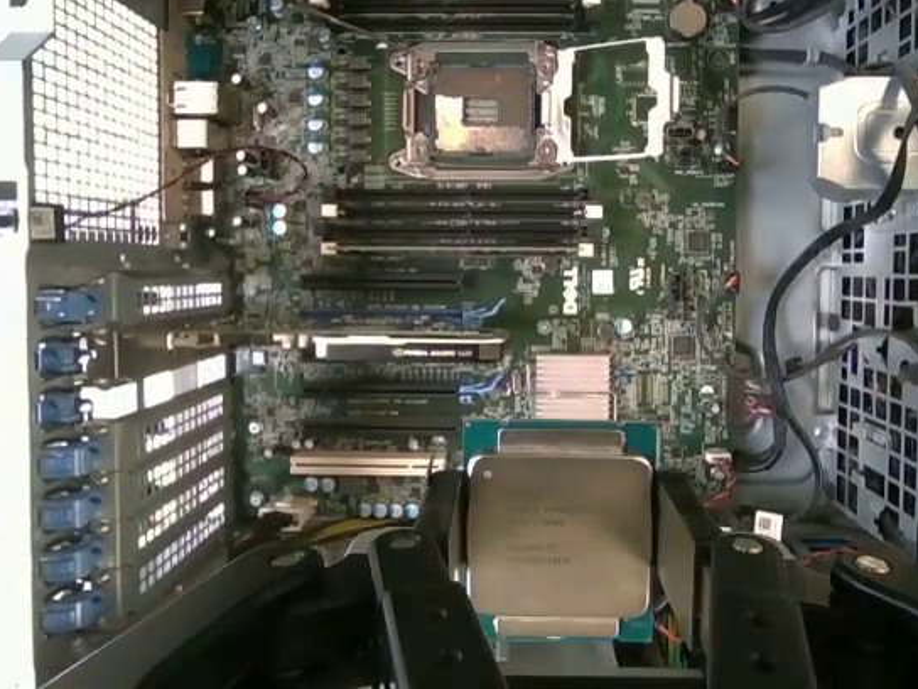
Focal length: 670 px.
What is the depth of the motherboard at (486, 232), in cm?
37.7
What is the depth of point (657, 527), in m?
0.158
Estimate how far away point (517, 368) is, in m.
0.378
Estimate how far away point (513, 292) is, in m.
0.377
